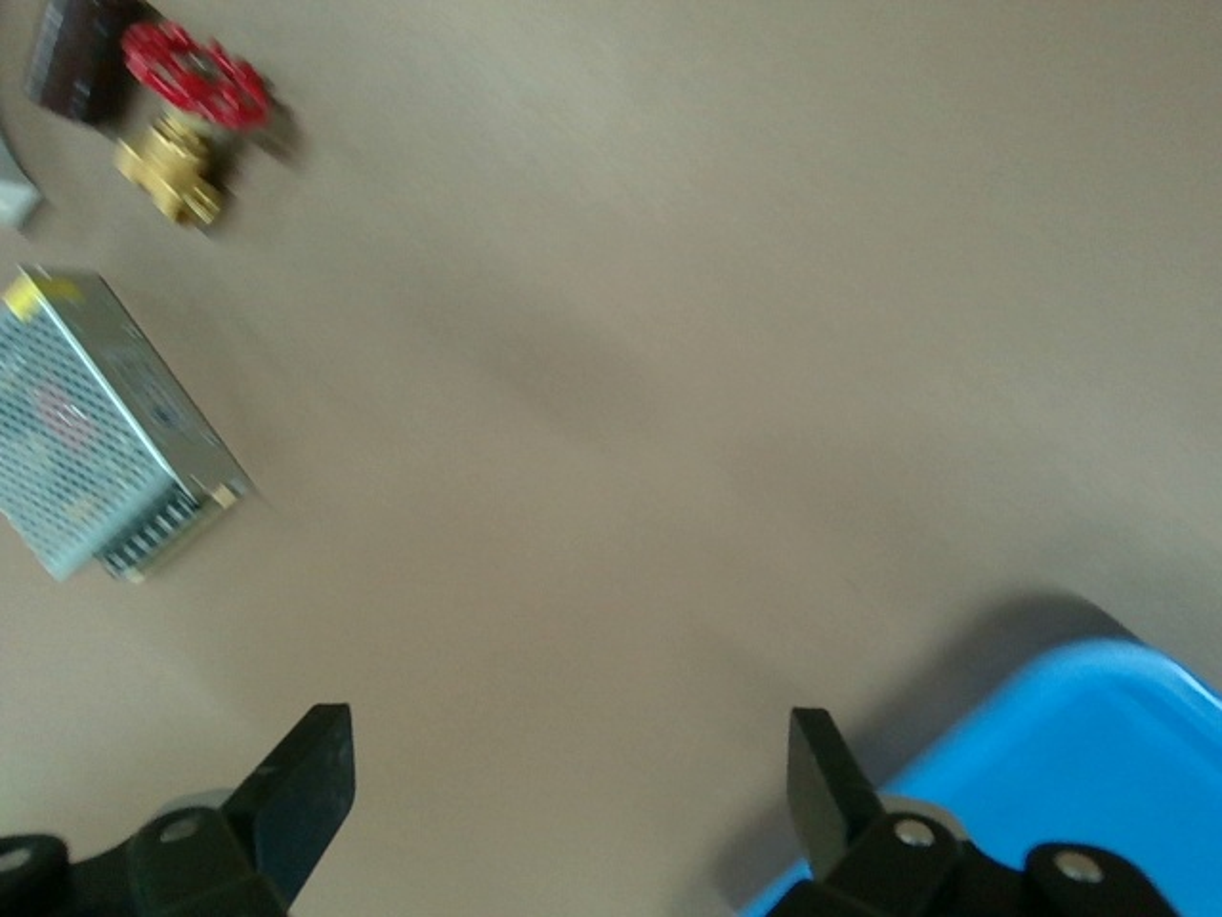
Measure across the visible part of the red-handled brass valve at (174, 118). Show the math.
True size ≈ 7.0 cm
Edges: (140, 185), (213, 43)
Size in the image = √((213 - 140)² + (185 - 43)²) = 160 px
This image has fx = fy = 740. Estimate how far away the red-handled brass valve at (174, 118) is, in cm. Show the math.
Depth = focal length × true size / size in the image = 740 × 7.0 / 160 = 32.4 cm
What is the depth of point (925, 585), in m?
0.310
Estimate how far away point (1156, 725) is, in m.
0.299
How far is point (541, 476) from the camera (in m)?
0.337
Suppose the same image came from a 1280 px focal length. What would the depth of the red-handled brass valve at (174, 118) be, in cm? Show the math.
Depth = focal length × true size / size in the image = 1280 × 7.0 / 160 = 56.0 cm
